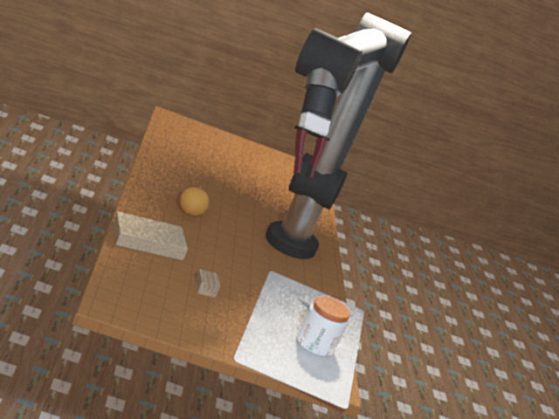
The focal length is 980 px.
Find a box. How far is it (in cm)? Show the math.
Location: (149, 236)
Edge pixels: (113, 227), (185, 244)
Apparent size = √((185 − 113)² + (244 − 227)²) = 74 px
True size ≈ 16.8 cm
Depth = focal length × true size ÷ apparent size = 980 × 16.8 ÷ 74 = 222.5 cm
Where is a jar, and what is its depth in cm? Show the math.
Location: (323, 326)
Edge pixels: (311, 353), (336, 300)
Apparent size = √((336 − 311)² + (353 − 300)²) = 59 px
True size ≈ 12.6 cm
Depth = focal length × true size ÷ apparent size = 980 × 12.6 ÷ 59 = 209.3 cm
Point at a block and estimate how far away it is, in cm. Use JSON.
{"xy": [207, 283], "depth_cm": 215.4}
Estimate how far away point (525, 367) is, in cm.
413.5
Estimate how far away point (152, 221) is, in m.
2.317
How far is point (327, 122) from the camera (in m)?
2.181
